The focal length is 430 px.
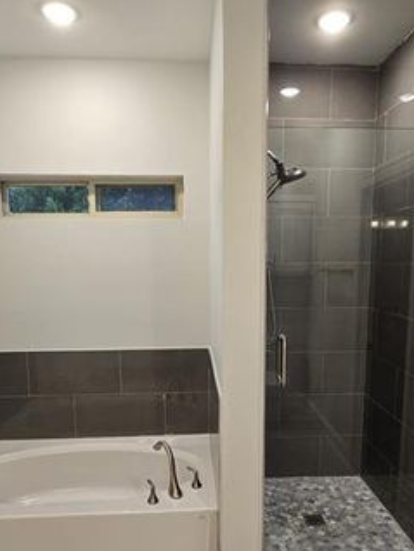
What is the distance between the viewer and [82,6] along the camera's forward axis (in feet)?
6.77

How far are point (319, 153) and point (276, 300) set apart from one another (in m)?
0.88

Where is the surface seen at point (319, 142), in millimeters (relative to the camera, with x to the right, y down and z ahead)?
(646, -738, 2557)

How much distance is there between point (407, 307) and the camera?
7.44 ft

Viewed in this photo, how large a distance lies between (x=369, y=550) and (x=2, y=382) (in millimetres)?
2272

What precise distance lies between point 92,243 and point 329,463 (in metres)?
2.06

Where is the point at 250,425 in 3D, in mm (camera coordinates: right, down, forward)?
(173, 607, 1657)

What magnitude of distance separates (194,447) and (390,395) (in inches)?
46.8

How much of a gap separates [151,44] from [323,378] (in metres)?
2.16

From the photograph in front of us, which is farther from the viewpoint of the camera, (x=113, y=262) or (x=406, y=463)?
(x=113, y=262)

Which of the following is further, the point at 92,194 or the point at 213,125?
the point at 92,194

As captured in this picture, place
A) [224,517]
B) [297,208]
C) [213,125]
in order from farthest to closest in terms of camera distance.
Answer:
[297,208], [213,125], [224,517]

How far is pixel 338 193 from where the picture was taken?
261 cm

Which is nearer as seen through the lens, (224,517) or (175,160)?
(224,517)

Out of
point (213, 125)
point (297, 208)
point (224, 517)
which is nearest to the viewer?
point (224, 517)

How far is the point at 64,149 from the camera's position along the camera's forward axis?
262 centimetres

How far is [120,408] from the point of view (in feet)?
8.75

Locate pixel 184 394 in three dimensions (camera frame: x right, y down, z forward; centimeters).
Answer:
(-14, 78, 269)

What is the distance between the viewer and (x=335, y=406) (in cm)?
267

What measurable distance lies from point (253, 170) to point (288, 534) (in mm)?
1800

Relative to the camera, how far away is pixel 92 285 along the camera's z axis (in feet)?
8.74

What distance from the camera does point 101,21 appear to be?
7.22 ft

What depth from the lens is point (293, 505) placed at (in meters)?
2.38
